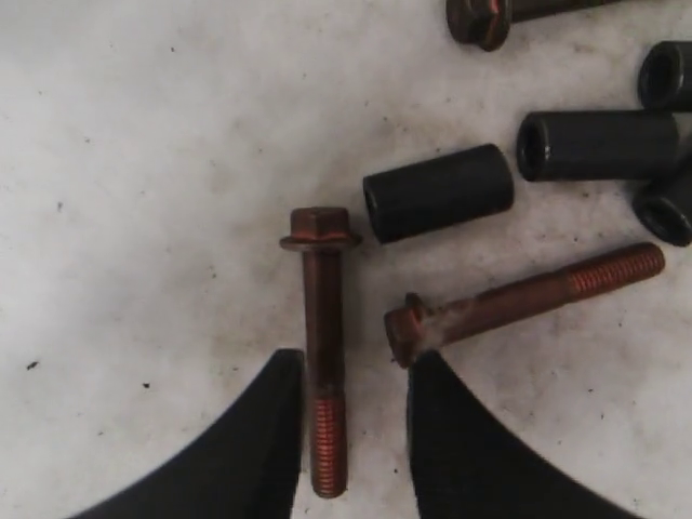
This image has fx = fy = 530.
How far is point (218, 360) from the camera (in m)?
0.141
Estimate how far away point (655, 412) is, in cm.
14.9
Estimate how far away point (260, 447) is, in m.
0.077
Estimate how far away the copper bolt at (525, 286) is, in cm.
14.1
